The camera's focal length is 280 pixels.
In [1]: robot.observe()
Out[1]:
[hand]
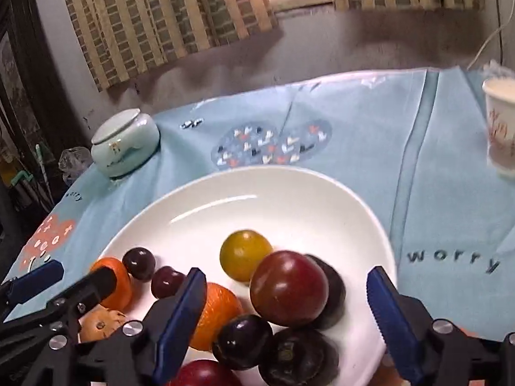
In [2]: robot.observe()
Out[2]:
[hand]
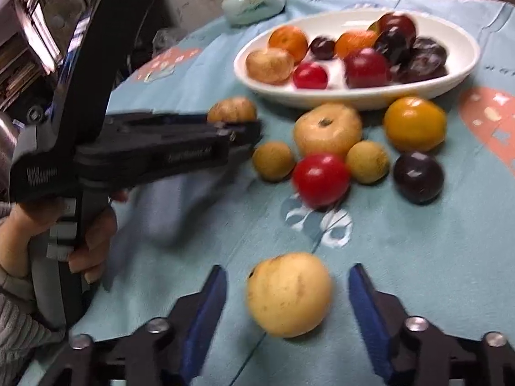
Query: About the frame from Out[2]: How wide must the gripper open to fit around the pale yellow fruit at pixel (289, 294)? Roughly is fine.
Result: 4 cm
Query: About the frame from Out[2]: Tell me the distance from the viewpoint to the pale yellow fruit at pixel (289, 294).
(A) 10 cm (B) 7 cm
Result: (A) 10 cm
